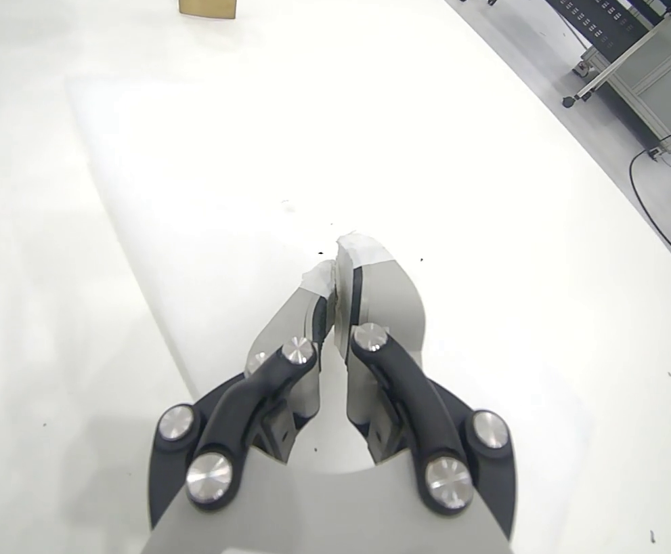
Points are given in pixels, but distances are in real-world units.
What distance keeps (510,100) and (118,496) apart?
1.533ft

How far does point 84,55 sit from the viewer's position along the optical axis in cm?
19.1

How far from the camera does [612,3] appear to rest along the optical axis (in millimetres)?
1806

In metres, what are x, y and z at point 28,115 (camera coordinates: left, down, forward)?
(0.182, -0.095, 0.165)

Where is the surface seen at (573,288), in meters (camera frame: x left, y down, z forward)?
(-0.195, 0.010, 0.267)

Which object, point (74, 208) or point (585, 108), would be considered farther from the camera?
point (585, 108)

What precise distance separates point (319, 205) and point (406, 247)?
65mm

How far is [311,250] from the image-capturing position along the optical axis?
0.194 m

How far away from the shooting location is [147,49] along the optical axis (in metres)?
0.211

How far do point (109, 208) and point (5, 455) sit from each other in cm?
12.2

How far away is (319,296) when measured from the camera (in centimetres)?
11.4

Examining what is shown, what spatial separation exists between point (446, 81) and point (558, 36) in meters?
3.688

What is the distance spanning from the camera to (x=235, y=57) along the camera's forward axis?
236 millimetres

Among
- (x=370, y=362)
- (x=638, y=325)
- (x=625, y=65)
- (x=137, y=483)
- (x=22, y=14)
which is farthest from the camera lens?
(x=625, y=65)

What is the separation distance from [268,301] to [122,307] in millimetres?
72

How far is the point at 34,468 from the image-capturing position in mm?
119

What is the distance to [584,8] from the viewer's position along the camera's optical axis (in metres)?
1.901

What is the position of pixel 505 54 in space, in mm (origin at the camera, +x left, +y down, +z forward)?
(-1198, -1549, 2165)

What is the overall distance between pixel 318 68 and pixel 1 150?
0.231 metres

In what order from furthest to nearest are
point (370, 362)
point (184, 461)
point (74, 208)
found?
point (74, 208)
point (370, 362)
point (184, 461)

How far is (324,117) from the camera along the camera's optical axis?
0.243m

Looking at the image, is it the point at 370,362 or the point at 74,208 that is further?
the point at 74,208
